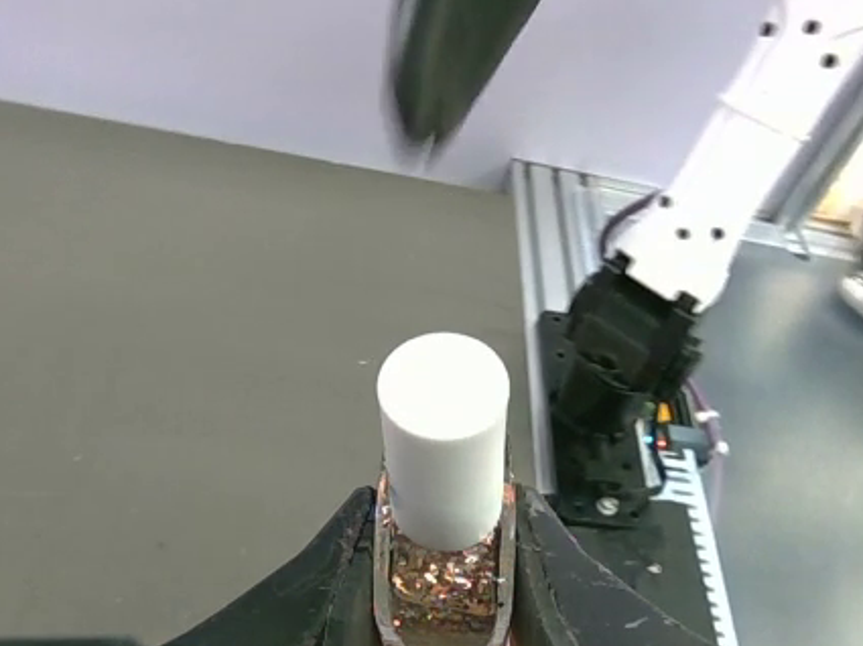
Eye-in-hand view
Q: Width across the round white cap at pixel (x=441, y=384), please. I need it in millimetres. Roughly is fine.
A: 14 millimeters
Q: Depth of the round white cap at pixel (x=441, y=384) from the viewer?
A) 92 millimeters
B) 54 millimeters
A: A
